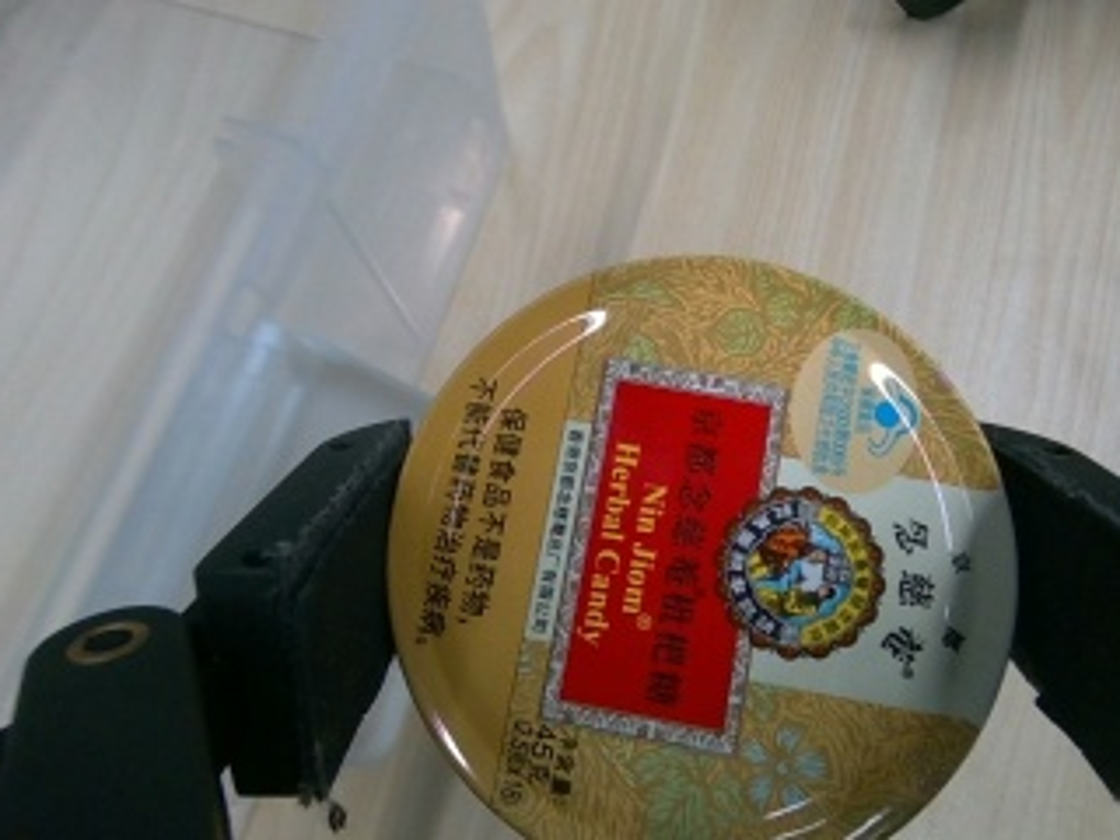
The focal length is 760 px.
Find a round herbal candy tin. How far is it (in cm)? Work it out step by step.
Position in the image: (705, 554)
Endpoints: (393, 547), (1013, 547)
Size in pixels = 1013 - 393 = 620 px
True size ≈ 6.5 cm
Distance from the camera = focal length * true size / size in pixels = 760 * 6.5 / 620 = 8.0 cm
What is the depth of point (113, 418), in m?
0.214
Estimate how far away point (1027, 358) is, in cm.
22.0
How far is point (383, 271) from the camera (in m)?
0.226
